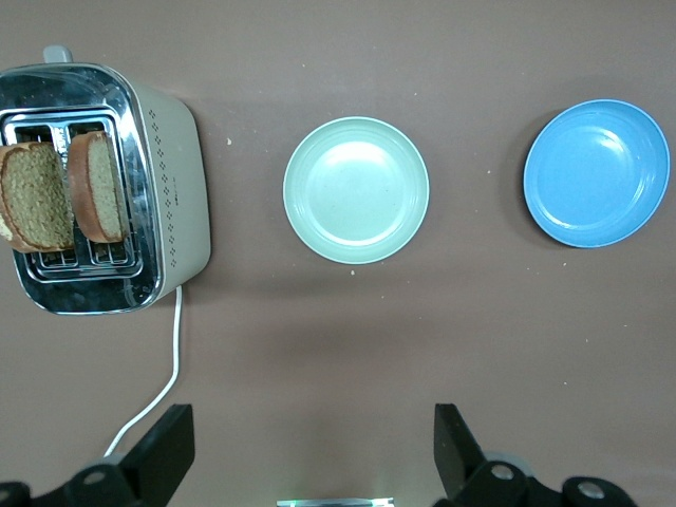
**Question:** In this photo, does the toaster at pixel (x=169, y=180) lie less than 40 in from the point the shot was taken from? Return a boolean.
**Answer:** true

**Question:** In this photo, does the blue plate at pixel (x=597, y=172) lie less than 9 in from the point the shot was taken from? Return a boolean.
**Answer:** false

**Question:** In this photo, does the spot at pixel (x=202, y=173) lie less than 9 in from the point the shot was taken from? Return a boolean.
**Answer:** false

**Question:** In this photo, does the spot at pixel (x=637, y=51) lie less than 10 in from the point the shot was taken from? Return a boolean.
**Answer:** false

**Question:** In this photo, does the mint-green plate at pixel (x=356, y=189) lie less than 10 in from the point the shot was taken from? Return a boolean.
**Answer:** false

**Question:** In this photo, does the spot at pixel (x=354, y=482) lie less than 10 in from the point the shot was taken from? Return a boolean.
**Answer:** false

